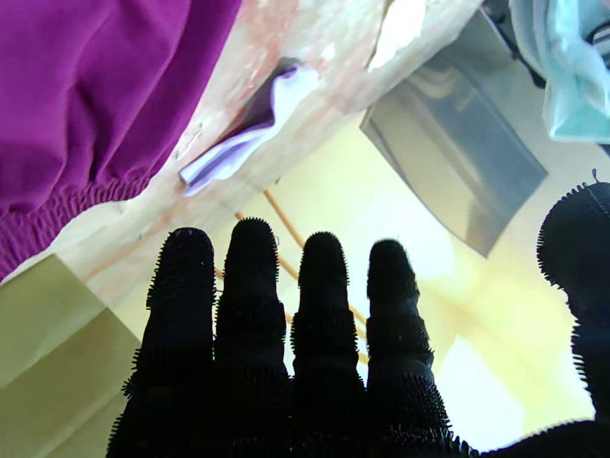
For this image, determine the depth of the spot at pixel (x=53, y=81). Reply in plain English. -> 139mm.
Guess how far the spot at pixel (x=152, y=149) is from the lens. Reply in plain English. -> About 201mm.
Which is closer to where the photo was taken from, the spot at pixel (x=591, y=161) or the spot at pixel (x=4, y=44)? Reply in plain English. -> It looks like the spot at pixel (x=4, y=44) is nearer.
What depth does the camera see the spot at pixel (x=247, y=131) at? Reply in plain English. -> The camera is 330mm from the spot at pixel (x=247, y=131).
